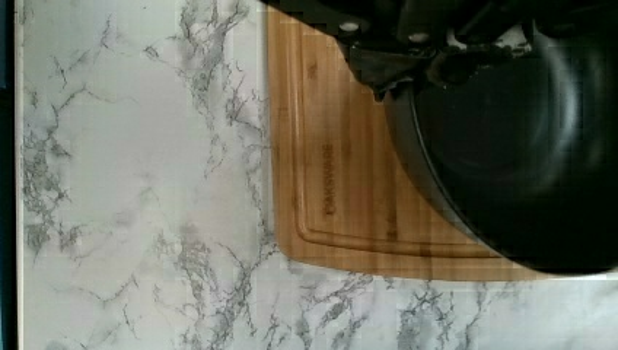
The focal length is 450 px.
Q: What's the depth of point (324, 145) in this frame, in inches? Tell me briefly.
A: Point (324, 145) lies at roughly 12.4 inches from the camera.
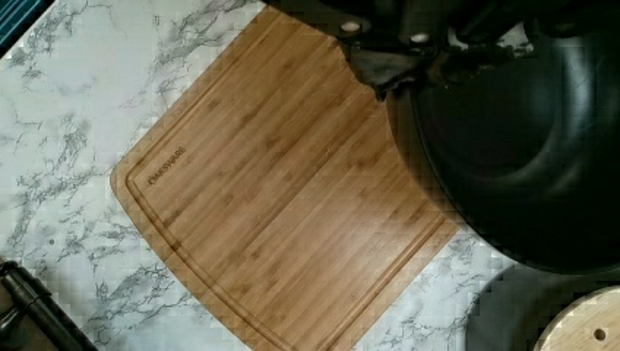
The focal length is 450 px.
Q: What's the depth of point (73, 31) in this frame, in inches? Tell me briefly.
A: Point (73, 31) lies at roughly 20.4 inches from the camera.
